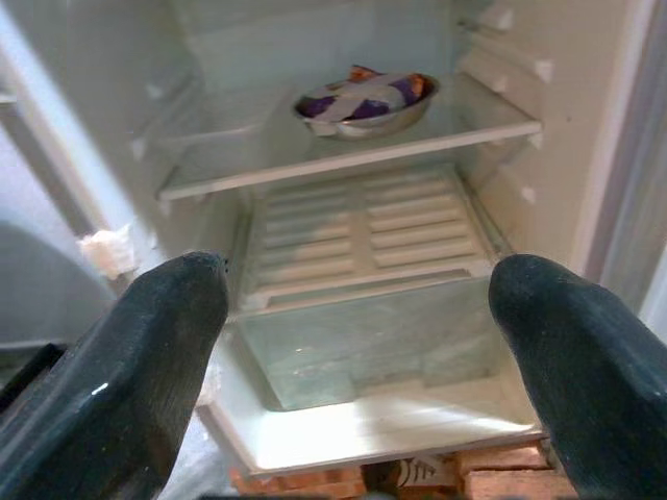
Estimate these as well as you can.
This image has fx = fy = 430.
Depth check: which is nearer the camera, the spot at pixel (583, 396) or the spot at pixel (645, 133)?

The spot at pixel (583, 396)

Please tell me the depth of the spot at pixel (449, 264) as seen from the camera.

Roughly 49.7 cm

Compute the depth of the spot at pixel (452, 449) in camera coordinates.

Roughly 59.6 cm

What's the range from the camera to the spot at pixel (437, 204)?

Roughly 59.2 cm

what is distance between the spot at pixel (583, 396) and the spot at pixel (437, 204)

Roughly 53.9 cm

